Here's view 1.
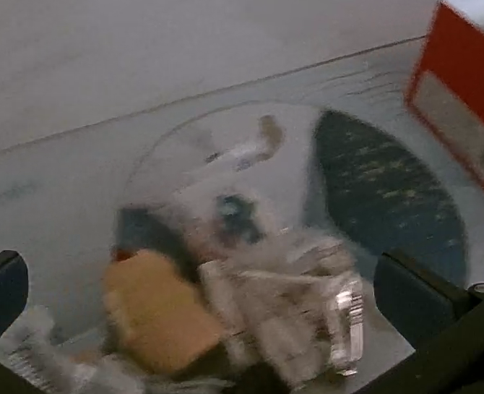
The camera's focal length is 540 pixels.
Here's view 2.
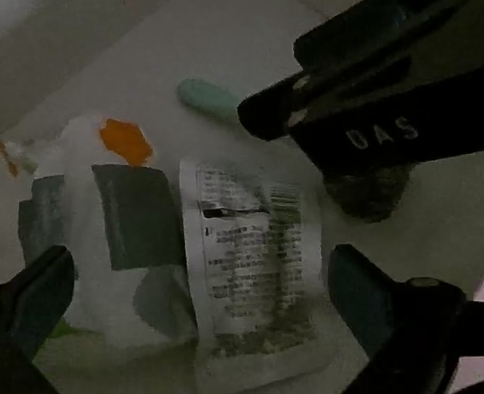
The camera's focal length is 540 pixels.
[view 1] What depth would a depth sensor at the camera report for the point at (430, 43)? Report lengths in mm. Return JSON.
{"value_mm": 404}
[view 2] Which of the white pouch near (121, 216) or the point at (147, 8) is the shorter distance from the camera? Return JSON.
{"value": "white pouch near (121, 216)"}
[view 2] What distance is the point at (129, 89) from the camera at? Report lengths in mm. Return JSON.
{"value_mm": 289}
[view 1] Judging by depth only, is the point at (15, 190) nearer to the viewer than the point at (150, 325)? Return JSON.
{"value": false}
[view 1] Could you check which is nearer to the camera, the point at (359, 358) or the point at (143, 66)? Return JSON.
{"value": "point at (359, 358)"}
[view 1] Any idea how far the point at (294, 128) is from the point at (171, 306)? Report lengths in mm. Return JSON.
{"value_mm": 204}
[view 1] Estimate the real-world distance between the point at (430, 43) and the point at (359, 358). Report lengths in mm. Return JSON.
{"value_mm": 251}
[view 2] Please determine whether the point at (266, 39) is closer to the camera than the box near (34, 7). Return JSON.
{"value": false}
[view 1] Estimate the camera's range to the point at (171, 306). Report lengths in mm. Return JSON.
{"value_mm": 279}
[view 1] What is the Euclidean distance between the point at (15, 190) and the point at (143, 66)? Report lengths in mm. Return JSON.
{"value_mm": 166}
